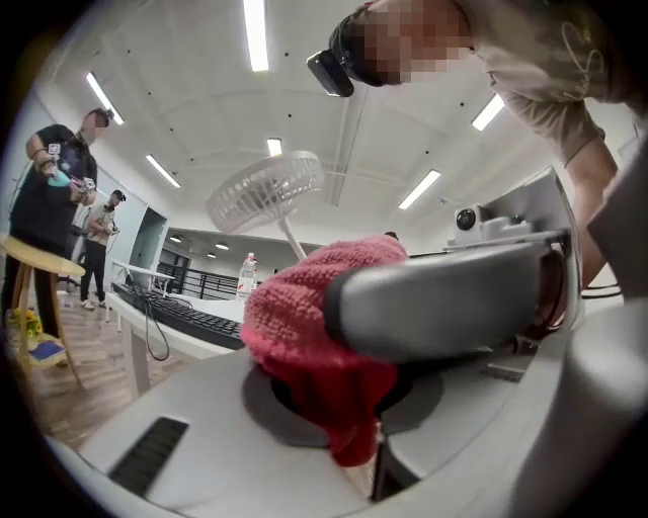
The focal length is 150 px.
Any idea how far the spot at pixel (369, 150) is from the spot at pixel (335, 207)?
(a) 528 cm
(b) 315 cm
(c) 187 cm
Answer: c
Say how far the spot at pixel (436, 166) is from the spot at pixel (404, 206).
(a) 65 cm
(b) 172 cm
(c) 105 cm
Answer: c
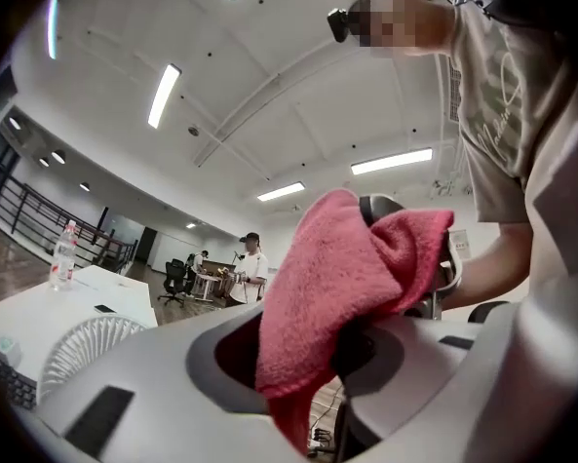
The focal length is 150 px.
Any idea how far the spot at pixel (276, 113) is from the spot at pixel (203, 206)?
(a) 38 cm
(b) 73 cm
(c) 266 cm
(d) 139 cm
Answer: c
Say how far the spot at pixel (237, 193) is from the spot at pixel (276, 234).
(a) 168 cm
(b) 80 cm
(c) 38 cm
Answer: a
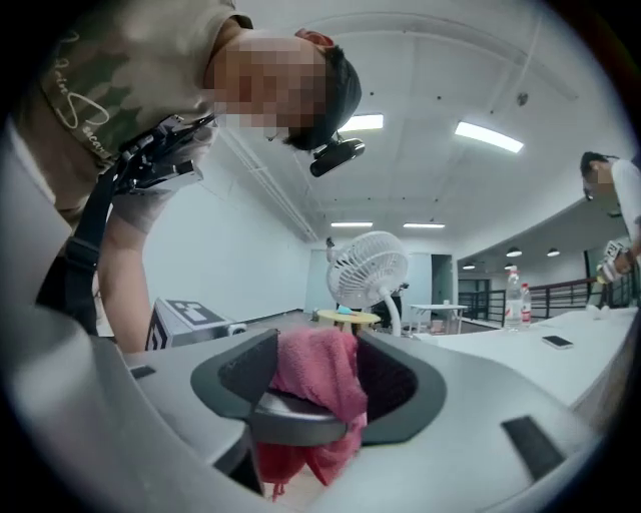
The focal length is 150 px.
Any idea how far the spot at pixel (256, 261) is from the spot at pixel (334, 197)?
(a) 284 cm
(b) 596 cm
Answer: a
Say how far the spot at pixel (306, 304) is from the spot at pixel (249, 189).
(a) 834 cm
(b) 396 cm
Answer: b
